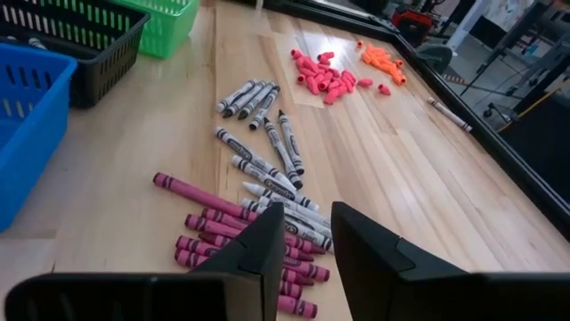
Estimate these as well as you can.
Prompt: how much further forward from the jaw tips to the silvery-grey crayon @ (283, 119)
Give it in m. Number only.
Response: 0.203

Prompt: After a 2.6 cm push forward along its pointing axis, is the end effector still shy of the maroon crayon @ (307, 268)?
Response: yes

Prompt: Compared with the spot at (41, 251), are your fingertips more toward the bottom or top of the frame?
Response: top

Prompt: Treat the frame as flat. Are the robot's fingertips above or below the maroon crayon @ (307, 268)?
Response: above

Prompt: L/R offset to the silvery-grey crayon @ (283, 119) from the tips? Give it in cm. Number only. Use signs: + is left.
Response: +1.1

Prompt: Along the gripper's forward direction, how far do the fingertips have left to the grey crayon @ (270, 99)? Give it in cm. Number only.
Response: 23.0

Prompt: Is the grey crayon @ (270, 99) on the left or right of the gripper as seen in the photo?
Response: left

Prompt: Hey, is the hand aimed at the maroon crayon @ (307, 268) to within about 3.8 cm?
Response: no

